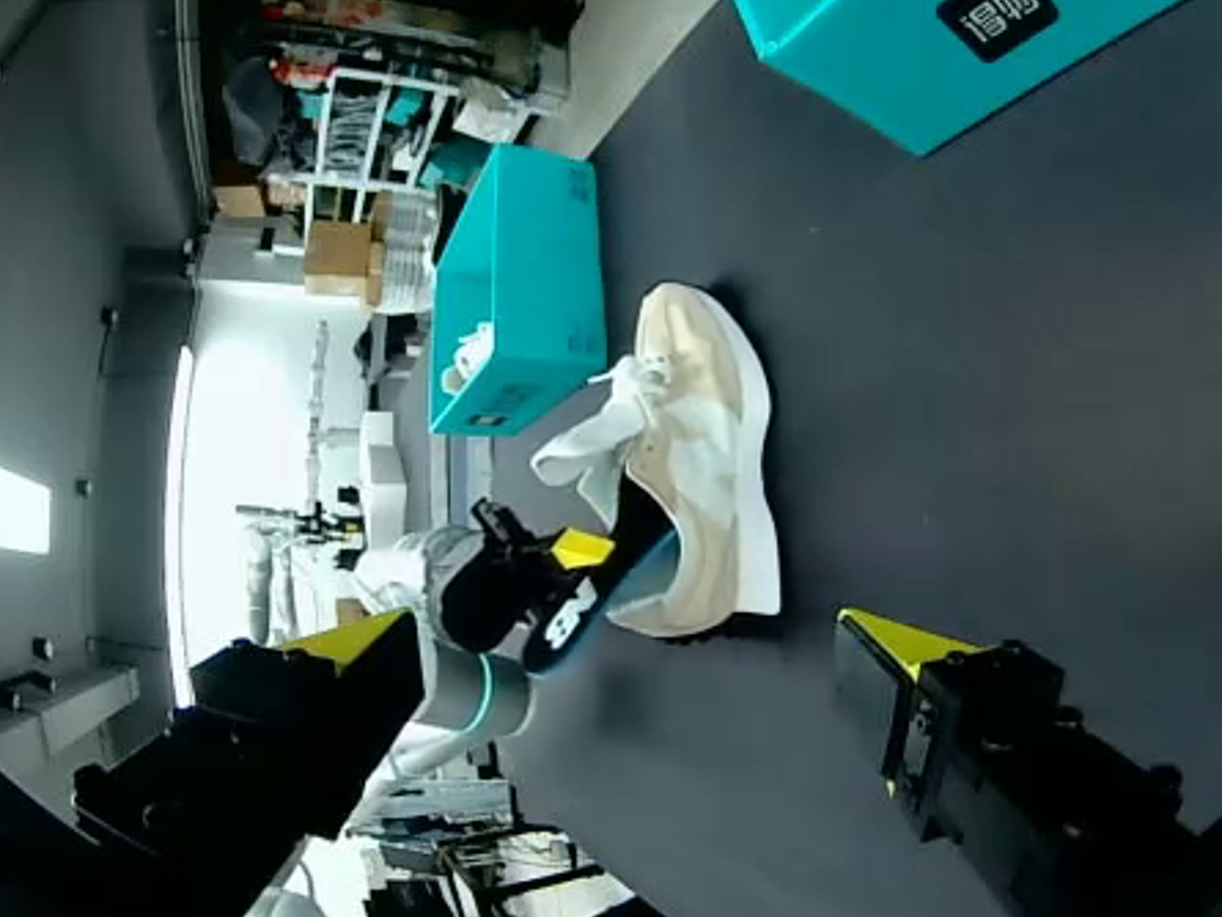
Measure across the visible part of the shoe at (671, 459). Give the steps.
Physical size ≈ 16.4 cm
Edge pixels: (534, 467), (761, 455)
Size in pixels = sqrt((761 - 534)^2 + (467 - 455)^2) = 227 px
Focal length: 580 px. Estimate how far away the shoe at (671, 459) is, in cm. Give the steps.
Distance = focal length * physical size / size in pixels = 580 * 16.4 / 227 = 41.9 cm
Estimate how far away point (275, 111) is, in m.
2.687
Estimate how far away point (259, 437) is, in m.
4.187
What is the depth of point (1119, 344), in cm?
20.4
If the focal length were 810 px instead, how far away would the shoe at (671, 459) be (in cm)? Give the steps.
Distance = focal length * physical size / size in pixels = 810 * 16.4 / 227 = 58.5 cm
